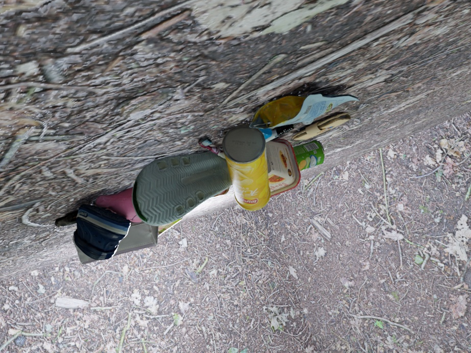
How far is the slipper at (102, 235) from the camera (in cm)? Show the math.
Opposite edges: (76, 218), (127, 234)
True size parallel to the image plane ≈ 11.2 cm
Apparent size = sqrt((127 - 76)^2 + (234 - 218)^2) = 53 px
Focal length ≈ 470 px
Depth = focal length * true size / apparent size = 470 * 11.2 / 53 = 99.3 cm
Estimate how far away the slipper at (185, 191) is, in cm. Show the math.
Opposite edges: (132, 201), (228, 170)
True size parallel to the image plane ≈ 17.9 cm
Apparent size = sqrt((228 - 132)^2 + (201 - 170)^2) = 101 px
Depth = focal length * true size / apparent size = 470 * 17.9 / 101 = 83.3 cm
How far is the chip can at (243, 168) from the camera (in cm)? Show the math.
Opposite edges: (239, 126), (260, 209)
True size parallel to the image plane ≈ 14.9 cm
Apparent size = sqrt((260 - 239)^2 + (209 - 126)^2) = 86 px
Depth = focal length * true size / apparent size = 470 * 14.9 / 86 = 81.4 cm
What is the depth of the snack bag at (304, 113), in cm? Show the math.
Opposite edges: (259, 108), (358, 100)
True size parallel to the image plane ≈ 15.3 cm
Apparent size = sqrt((358 - 259)^2 + (108 - 100)^2) = 99 px
Depth = focal length * true size / apparent size = 470 * 15.3 / 99 = 72.6 cm
